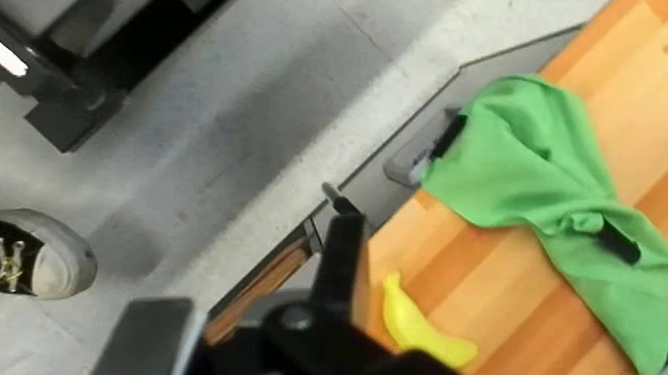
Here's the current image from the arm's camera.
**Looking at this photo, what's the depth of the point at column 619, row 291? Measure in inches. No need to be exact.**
approx. 22 in

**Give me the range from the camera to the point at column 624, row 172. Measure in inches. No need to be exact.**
approx. 23 in

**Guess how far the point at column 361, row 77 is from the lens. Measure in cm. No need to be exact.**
approx. 114 cm

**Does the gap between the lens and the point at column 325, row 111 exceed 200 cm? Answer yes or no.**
no

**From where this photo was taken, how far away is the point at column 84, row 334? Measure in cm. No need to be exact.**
approx. 114 cm

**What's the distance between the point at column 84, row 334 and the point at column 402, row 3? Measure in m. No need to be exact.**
approx. 0.67 m

